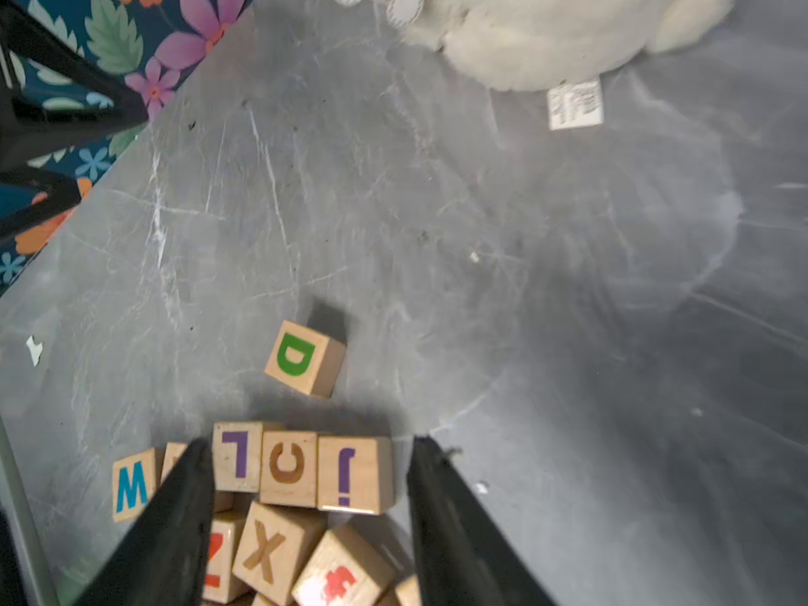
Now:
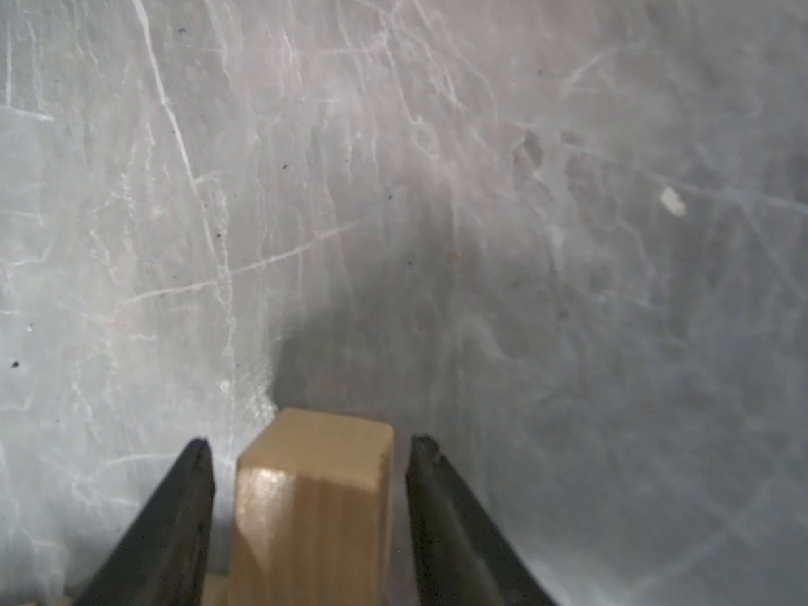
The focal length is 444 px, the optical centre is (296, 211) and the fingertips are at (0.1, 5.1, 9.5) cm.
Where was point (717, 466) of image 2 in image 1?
[488, 361]
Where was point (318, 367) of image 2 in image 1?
[332, 326]
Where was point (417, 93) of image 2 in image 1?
[382, 214]
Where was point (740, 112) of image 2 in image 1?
[498, 224]
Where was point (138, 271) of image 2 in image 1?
[256, 284]
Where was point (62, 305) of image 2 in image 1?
[218, 300]
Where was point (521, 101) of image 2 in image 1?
[421, 218]
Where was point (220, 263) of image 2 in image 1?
[294, 281]
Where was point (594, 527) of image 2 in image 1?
[440, 390]
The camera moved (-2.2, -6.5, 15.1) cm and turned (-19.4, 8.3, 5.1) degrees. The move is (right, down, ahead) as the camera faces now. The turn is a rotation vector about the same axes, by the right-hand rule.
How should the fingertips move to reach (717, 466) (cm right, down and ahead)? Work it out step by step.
Match in image 1: (488, 361)
Lens distortion: small
Without the rotation = (488, 361) rotated by (19.4, -8.3, -5.1) degrees = (413, 189)
Parallax in x = 413 - 717 = -304 px
Pixels from centre = 413 - 296 = 117 px
Depth = (focal length * move right - pixels from centre * move ahead) / parallax = (444 * (-2.2) - 117 * 15.1) / (-304) = (-976.8 - 1766.7) / (-304) = -2743.5 / (-304) = 9.0 cm
Right of the camera ≈ 8.6 cm
Down from the camera ≈ 4.9 cm
From the fingertips = (right, down, depth) - fingertips = (8.6, 4.9, 9.0) - (0.1, 5.1, 9.5) = (8.5, -0.2, -0.5) cm
Between the fingers? no
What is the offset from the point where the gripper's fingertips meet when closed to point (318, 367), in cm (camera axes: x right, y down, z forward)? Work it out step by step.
Match in image 1: (332, 326)
Lens distortion: small
Without the rotation = (332, 326) rotated by (19.4, -8.3, -5.1) degrees = (270, 172)
Parallax in y = 172 - 367 = -195 px
Pixels from centre = 172 - 211 = -39 px
Depth = (focal length * move down - pixels from centre * move ahead) / parallax = (444 * (-6.5) - (-39) * 15.1) / (-195) = (-2886 - (-588.9)) / (-195) = -2297.1 / (-195) = 11.8 cm
Right of the camera ≈ 0.6 cm
Down from the camera ≈ 3.9 cm
From the fingertips = (right, down, depth) - fingertips = (0.6, 3.9, 11.8) - (0.1, 5.1, 9.5) = (0.5, -1.2, 2.3) cm
Between the fingers? no
